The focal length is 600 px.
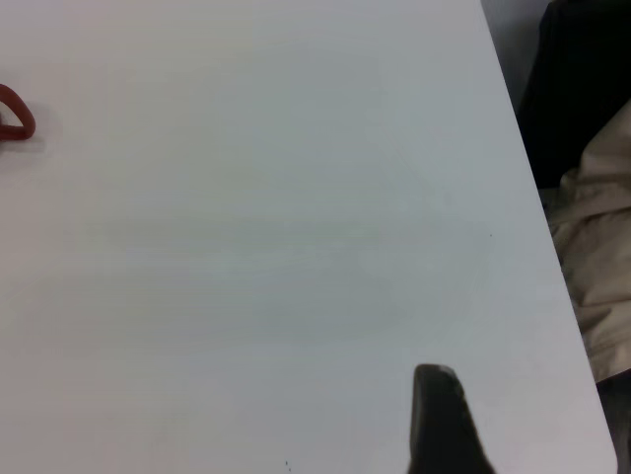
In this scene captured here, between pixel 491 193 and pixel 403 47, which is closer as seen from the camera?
pixel 491 193

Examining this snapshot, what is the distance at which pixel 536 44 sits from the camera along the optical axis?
957mm

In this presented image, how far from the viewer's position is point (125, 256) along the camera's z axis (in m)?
0.484

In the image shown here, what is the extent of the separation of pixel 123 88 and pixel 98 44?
64mm

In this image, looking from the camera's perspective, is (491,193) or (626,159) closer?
(491,193)

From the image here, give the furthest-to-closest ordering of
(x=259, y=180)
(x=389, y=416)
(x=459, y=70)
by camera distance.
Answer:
(x=459, y=70)
(x=259, y=180)
(x=389, y=416)

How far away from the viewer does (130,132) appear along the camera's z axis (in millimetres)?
547

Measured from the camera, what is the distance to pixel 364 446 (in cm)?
42.5

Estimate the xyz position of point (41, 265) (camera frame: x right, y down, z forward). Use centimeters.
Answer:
(-21.0, 1.8, 47.4)

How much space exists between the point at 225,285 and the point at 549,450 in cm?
27.0

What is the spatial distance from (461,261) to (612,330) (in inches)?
15.52

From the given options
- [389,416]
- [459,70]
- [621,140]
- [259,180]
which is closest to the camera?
[389,416]

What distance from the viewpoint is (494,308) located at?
1.605 feet

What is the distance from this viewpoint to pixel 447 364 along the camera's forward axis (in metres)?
0.461

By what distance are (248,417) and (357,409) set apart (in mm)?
79

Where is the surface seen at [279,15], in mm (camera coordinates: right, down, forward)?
(-33, -242, 643)

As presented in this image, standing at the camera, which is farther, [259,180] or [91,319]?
[259,180]

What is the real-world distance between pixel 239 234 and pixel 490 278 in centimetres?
21.4

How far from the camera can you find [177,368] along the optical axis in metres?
0.442

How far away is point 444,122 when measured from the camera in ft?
1.922

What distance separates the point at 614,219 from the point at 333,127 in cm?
48.1

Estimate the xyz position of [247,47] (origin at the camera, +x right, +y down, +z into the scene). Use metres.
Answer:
(-0.063, -0.198, 0.615)

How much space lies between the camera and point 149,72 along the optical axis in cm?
58.6
